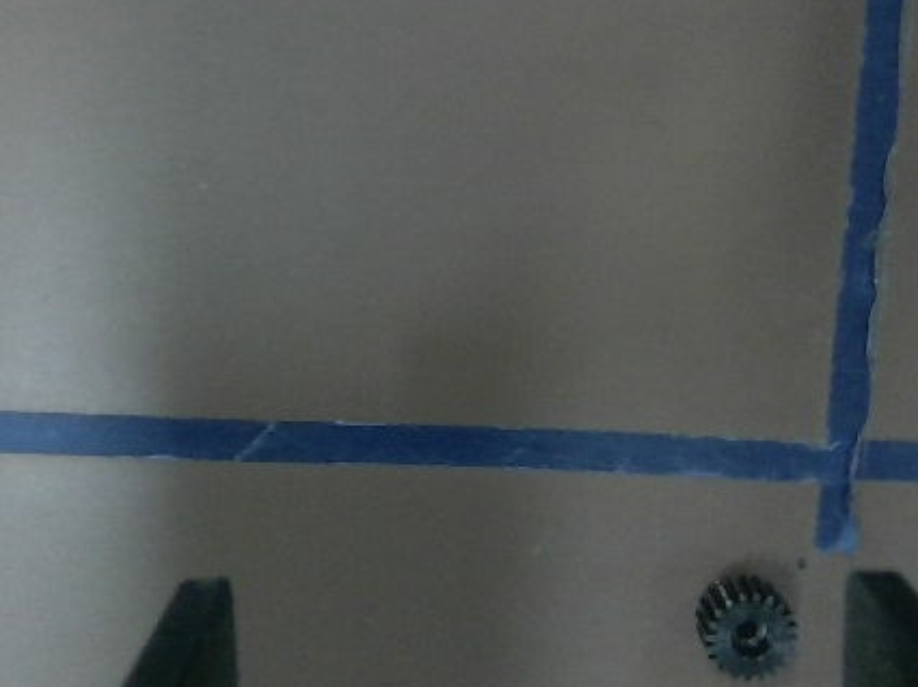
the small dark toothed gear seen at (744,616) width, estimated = 2.2 cm
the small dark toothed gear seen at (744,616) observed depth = 23.8 cm
